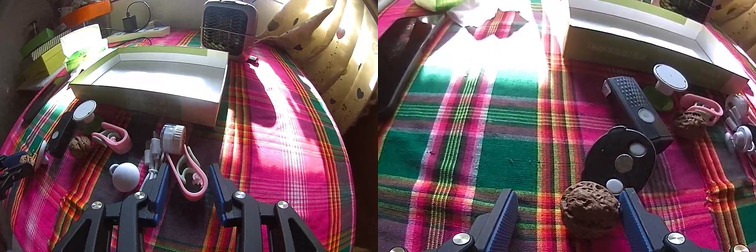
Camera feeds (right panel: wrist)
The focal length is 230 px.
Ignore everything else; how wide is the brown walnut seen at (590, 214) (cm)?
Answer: 2.9 centimetres
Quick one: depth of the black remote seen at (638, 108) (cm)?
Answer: 16.0 centimetres
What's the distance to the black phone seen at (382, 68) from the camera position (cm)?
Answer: 15.4 centimetres
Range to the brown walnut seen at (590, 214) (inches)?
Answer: 4.2 inches
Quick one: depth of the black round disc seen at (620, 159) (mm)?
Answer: 134 millimetres
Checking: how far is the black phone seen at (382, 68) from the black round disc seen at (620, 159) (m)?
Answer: 0.214 metres
